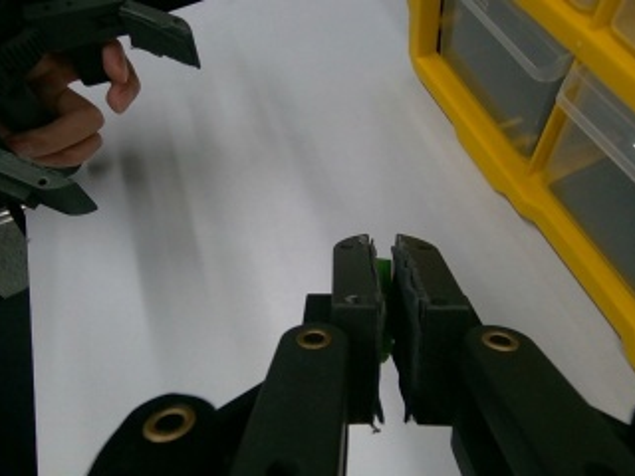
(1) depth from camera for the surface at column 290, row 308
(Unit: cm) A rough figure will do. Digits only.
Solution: 26
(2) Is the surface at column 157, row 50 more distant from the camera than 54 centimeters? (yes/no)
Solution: no
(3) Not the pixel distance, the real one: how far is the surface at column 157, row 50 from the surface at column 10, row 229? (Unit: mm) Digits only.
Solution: 1069
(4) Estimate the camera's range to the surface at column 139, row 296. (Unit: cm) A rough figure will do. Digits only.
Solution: 28
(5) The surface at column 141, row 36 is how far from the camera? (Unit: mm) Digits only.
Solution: 226
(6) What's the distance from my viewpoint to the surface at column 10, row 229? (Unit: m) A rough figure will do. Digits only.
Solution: 1.07
